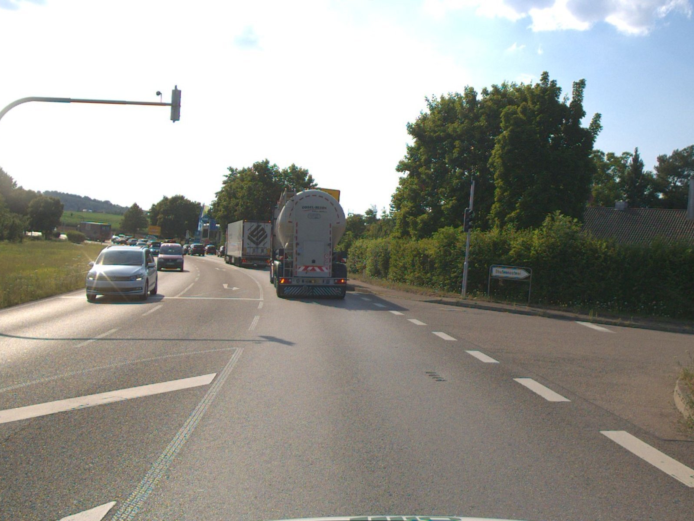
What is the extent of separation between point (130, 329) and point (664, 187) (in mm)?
66678

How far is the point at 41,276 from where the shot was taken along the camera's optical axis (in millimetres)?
27792

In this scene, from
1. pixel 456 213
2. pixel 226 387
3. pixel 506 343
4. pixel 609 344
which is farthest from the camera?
pixel 456 213

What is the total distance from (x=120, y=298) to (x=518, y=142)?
17929mm

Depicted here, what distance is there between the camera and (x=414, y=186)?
38.8m

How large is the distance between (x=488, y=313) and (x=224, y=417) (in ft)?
54.9

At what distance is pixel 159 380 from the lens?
8.65 meters

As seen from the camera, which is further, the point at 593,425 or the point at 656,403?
the point at 656,403

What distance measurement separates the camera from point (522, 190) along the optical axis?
3124 cm

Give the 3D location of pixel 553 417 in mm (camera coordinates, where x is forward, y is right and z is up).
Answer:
(6888, 2047, -1479)

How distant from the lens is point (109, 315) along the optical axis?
17.6 meters

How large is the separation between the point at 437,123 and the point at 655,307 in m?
18.0

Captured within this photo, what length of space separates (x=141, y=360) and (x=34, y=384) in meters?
2.04

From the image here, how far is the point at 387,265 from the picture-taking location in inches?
1496

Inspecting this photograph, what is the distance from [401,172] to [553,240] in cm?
1521

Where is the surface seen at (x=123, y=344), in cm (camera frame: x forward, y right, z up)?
(1188, -374, -135)

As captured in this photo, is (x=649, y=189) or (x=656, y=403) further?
(x=649, y=189)

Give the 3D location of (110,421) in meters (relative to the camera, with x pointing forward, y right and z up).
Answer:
(6.50, -2.16, -1.41)

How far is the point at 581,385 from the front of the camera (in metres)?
8.60

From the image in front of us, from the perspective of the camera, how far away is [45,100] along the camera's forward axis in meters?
19.8

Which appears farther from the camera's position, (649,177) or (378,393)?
(649,177)

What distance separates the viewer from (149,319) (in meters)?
16.4

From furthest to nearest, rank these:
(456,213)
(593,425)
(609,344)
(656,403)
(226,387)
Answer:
(456,213) > (609,344) > (226,387) > (656,403) > (593,425)
